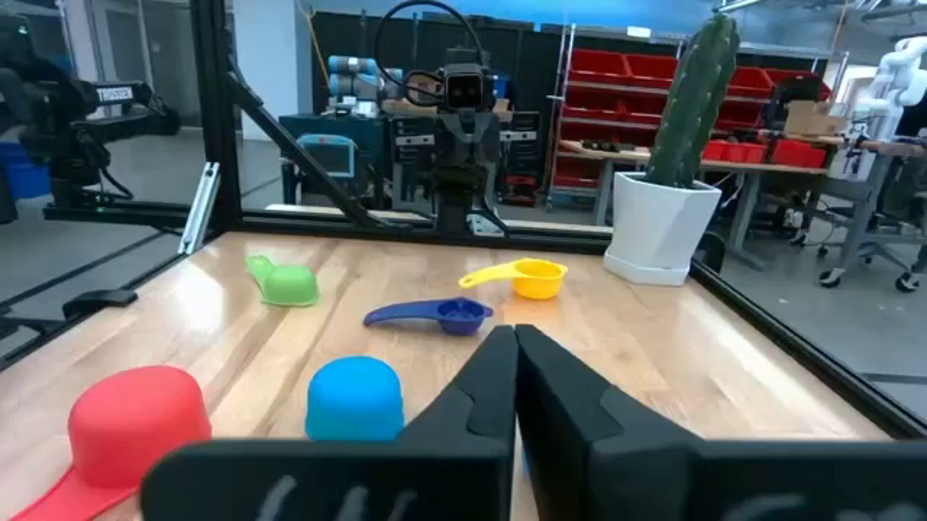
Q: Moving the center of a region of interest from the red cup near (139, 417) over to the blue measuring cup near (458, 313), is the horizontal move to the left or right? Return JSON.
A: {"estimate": "right"}
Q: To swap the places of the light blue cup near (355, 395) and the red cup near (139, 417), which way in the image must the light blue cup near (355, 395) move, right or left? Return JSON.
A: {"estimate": "left"}
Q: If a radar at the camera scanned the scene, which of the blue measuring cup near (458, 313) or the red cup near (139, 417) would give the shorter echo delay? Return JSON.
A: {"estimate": "the red cup"}
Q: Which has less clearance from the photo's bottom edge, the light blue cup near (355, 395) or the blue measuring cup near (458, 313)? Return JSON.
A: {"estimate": "the light blue cup"}
